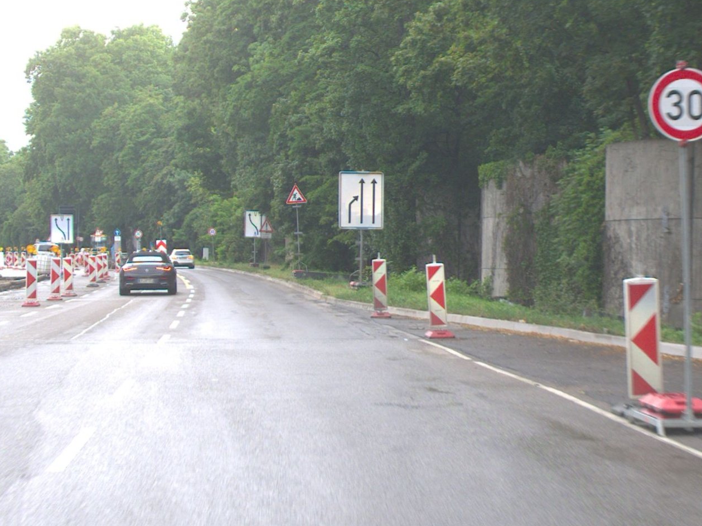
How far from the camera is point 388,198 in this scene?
54345 millimetres

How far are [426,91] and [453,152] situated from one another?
8156 mm

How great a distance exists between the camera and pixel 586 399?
64.0 ft

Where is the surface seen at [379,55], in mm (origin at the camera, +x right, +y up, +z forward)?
(975, 6893, 63764)

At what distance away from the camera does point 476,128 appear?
6672cm

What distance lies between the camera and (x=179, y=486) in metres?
12.3

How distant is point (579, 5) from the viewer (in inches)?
1425

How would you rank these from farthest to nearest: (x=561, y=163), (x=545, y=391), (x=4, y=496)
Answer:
(x=561, y=163), (x=545, y=391), (x=4, y=496)

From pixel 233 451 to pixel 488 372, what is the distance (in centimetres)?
998

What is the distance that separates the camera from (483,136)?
239ft

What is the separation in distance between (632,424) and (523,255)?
117 feet

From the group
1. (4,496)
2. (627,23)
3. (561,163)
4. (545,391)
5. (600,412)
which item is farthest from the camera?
(561,163)

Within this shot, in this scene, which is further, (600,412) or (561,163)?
(561,163)

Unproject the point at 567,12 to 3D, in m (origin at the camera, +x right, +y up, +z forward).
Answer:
(4.08, 4.70, 36.04)

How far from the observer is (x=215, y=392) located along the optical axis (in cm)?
2013

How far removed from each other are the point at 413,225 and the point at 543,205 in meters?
10.7

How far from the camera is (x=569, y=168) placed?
50.5 m

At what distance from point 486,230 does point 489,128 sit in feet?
12.2

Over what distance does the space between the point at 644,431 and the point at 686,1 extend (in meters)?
17.3

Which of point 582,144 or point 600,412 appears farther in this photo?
point 582,144

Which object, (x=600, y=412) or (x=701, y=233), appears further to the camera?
(x=701, y=233)

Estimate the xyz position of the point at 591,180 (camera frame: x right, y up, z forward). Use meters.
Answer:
(6.06, 2.06, 48.00)

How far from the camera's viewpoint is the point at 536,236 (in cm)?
5133
